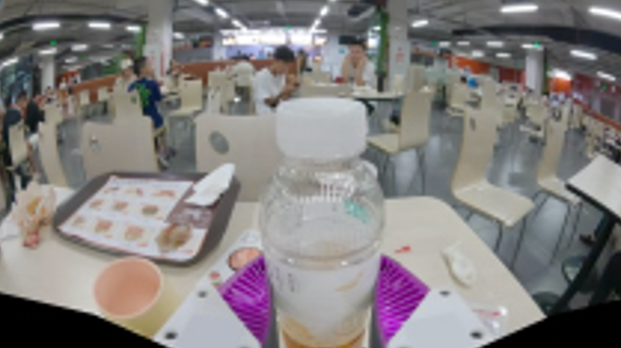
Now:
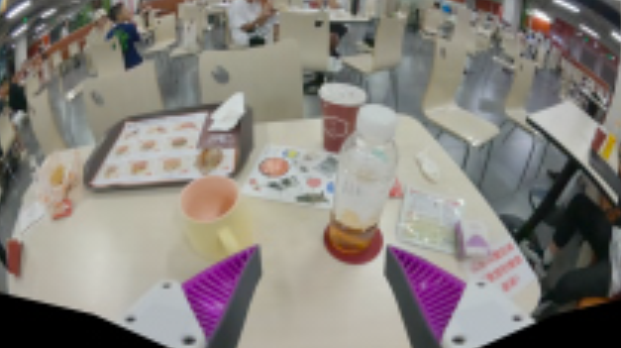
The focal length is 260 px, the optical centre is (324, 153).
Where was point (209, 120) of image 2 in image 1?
[190, 191]
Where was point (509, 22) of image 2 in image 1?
[532, 88]
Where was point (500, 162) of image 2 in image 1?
[533, 237]
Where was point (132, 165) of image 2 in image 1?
[98, 221]
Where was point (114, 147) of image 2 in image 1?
[91, 198]
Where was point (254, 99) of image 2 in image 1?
[255, 174]
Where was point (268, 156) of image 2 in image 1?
[245, 245]
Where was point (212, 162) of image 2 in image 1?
[175, 240]
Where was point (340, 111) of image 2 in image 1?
hidden
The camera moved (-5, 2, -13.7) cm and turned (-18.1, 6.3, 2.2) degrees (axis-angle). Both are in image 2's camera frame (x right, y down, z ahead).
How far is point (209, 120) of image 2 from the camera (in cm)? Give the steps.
Match in image 1: (190, 191)
Lens distortion: too large to triangulate
Depth ≈ 60.4 cm
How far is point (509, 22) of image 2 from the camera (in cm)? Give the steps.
Match in image 1: (532, 88)
Lens distortion: too large to triangulate
Depth ≈ 537.6 cm
